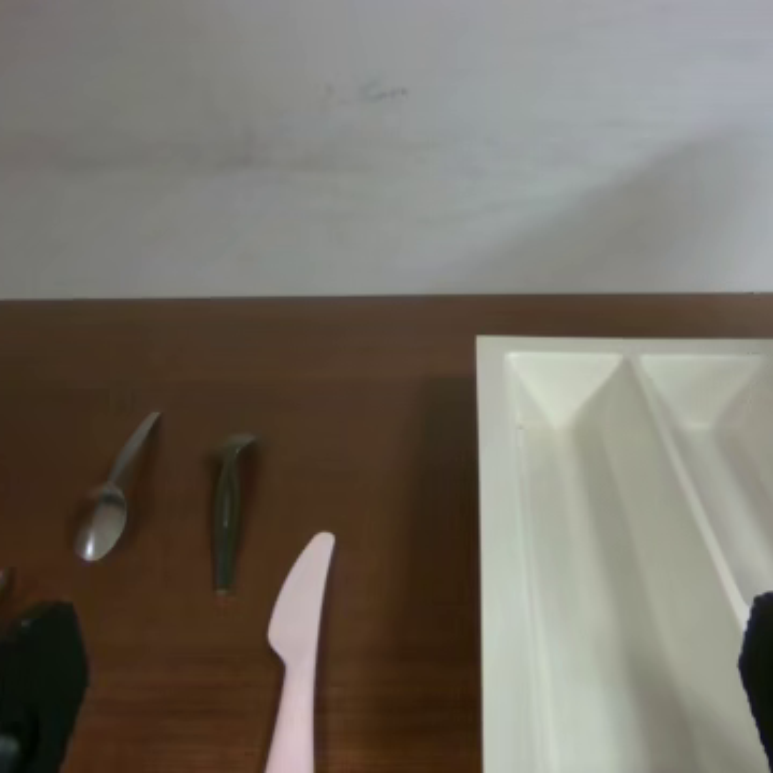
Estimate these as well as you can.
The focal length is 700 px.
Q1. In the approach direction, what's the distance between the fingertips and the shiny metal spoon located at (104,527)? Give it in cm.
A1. 21.6

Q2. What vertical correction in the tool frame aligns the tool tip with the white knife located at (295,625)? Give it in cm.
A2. down by 15.6

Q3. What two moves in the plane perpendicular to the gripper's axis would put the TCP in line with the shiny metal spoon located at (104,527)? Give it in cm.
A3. left by 16.0, then down by 14.8

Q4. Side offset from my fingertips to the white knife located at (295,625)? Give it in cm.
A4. left by 5.4

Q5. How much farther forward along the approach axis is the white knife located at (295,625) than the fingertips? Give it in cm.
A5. 15.7

